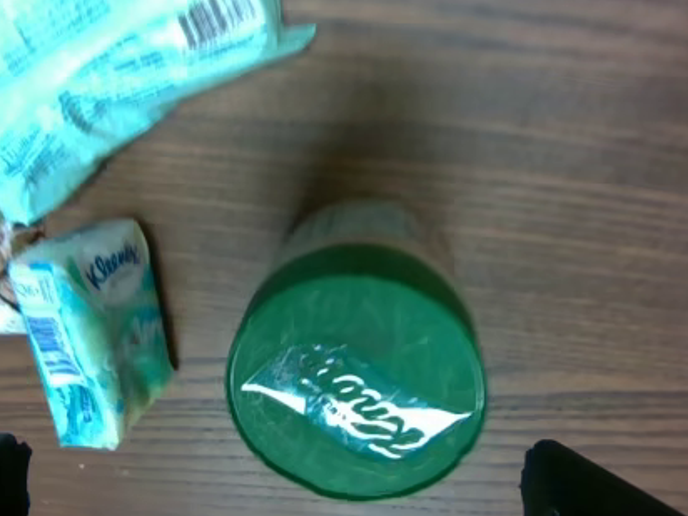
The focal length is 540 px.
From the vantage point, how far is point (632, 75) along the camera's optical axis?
18.6cm

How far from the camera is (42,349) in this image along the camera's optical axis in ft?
0.571

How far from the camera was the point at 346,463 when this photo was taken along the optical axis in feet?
0.437

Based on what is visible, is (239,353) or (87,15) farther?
(87,15)

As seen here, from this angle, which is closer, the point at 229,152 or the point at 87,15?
the point at 87,15

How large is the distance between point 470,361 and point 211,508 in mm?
188

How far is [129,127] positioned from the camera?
186 millimetres

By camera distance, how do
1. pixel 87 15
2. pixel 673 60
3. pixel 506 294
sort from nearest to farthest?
pixel 87 15 → pixel 673 60 → pixel 506 294

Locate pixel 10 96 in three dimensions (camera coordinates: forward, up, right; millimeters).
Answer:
(164, 52, -107)

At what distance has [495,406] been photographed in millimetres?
228

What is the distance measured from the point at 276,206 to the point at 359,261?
0.086 meters

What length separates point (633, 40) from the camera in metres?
0.183

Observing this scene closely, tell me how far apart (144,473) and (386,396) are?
0.180m

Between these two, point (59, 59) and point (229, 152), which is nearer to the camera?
point (59, 59)

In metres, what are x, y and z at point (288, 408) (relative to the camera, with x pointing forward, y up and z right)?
(0.132, -0.037, -0.014)

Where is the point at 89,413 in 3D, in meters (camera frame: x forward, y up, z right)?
(0.183, -0.055, -0.090)

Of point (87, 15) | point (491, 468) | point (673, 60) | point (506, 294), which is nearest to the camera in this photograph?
point (87, 15)

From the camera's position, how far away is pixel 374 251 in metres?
0.135

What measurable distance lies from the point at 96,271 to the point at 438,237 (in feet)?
0.405

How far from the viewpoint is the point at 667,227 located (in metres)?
0.202

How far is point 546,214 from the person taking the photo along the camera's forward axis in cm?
20.2

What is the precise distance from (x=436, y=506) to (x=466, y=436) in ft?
0.448

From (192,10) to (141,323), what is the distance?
11.2cm
